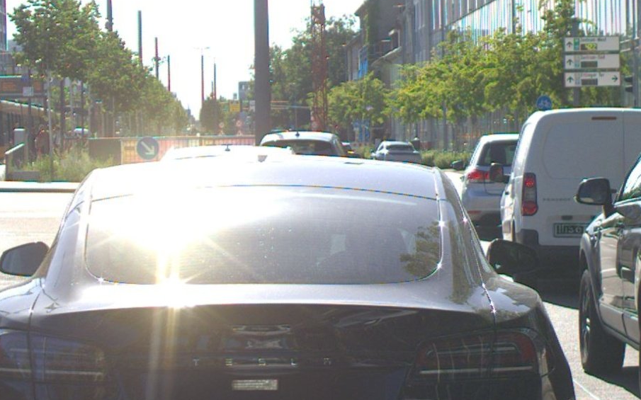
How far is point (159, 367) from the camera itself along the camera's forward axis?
6837 mm

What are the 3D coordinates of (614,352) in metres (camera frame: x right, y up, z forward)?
(1.89, -0.97, 15.65)

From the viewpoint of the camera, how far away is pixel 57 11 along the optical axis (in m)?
72.8

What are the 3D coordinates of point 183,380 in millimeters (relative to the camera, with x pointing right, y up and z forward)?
(-377, -493, 6671)

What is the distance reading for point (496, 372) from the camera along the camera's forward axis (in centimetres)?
686

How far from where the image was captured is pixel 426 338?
22.4 ft

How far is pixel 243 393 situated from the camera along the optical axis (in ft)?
22.2

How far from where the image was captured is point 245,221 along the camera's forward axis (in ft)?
22.4

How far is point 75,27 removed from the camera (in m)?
72.8

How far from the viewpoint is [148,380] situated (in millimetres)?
6647

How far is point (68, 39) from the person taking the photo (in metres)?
73.6
